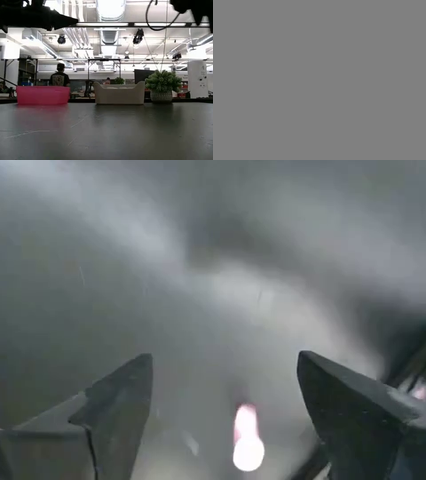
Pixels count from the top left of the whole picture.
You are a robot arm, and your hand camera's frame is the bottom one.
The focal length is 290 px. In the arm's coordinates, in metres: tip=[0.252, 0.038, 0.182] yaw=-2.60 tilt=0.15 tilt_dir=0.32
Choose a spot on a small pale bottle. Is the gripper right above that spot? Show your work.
Small pale bottle: pixel (246, 437)
Spot straight below the gripper: (243, 275)
Offset right in the picture ≈ 0.011 m
Offset up in the picture ≈ -0.152 m
Picture right, in the arm's axes = (cos(yaw), sin(yaw)) = (cos(-2.60), sin(-2.60)) = (-0.857, -0.516)
Picture up, in the arm's axes = (-sin(yaw), cos(yaw)) = (0.516, -0.857)
Move = offset right × picture right + offset up × picture up = 0.011 × (-0.857, -0.516) + (-0.152) × (0.516, -0.857) = (-0.088, 0.125) m
Target = tip + move = (0.252, 0.038) + (-0.088, 0.125) = (0.164, 0.163) m
Length of the move = √((-0.088)² + 0.125²) = 0.153 m
Lined up (within 0.02 m)? 0.153 ≥ 0.02, so no
